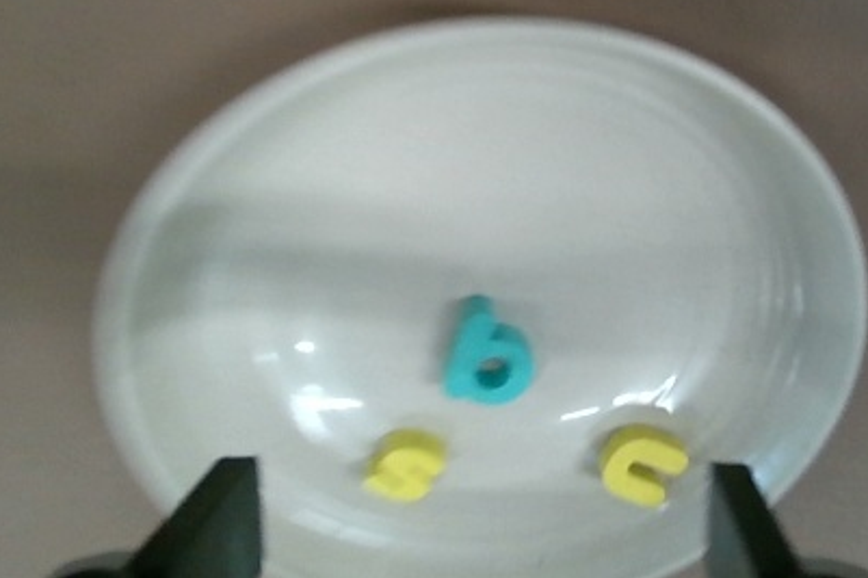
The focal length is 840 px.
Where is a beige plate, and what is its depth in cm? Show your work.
Pixel: (563, 137)
Endpoints: (96, 372), (865, 270)
Size in the image = √((865 − 96)² + (372 − 270)²) = 776 px
True size ≈ 19.6 cm
Distance = focal length × true size / size in the image = 840 × 19.6 / 776 = 21.2 cm
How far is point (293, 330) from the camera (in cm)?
23.0
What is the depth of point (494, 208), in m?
0.220
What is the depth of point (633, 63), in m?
0.196
